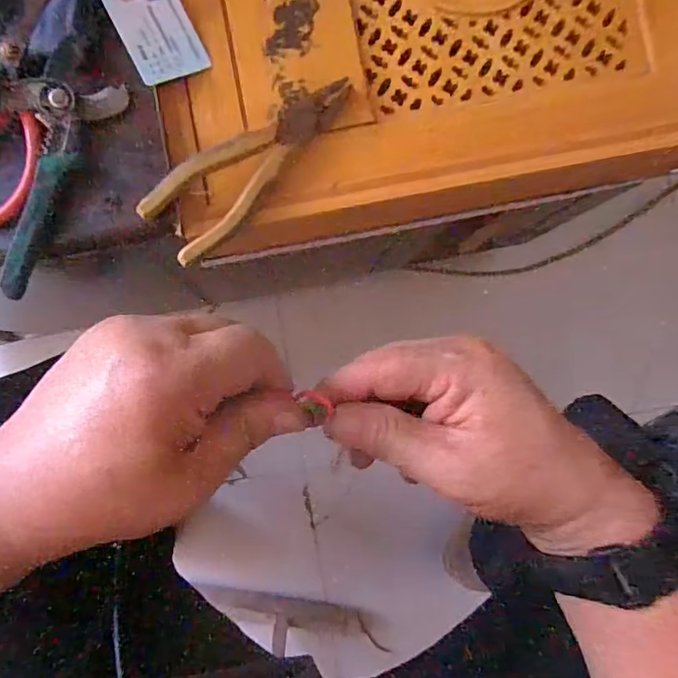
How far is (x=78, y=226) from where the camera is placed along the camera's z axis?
0.344 metres

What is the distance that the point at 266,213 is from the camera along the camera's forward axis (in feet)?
1.251

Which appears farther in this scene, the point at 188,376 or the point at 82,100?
the point at 82,100

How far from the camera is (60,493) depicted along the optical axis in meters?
0.167

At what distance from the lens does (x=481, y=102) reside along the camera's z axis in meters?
0.410

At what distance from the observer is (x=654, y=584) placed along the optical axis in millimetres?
228

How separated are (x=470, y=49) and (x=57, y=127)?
30.2cm

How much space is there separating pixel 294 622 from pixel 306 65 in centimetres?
69.4

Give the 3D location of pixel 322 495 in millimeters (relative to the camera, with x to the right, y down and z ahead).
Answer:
(-27, 233, 749)

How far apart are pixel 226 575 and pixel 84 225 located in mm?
566

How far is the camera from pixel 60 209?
1.112 feet

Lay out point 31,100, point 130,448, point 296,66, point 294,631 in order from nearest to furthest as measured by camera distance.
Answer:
1. point 130,448
2. point 31,100
3. point 296,66
4. point 294,631

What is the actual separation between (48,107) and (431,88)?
0.271 meters

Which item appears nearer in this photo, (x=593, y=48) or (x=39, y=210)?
(x=39, y=210)

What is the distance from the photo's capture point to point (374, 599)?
28.76 inches

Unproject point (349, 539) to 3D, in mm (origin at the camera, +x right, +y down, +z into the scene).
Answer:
(12, 297, 745)

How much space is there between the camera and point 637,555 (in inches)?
9.14

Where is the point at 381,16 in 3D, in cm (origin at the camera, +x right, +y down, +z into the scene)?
(2.9, -23.7, 40.8)

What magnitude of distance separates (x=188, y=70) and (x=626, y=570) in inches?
15.67

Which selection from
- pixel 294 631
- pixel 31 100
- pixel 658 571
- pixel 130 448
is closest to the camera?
pixel 130 448

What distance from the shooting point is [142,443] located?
17.2 centimetres

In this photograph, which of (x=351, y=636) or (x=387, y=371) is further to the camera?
(x=351, y=636)

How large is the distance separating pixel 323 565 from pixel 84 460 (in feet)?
2.114
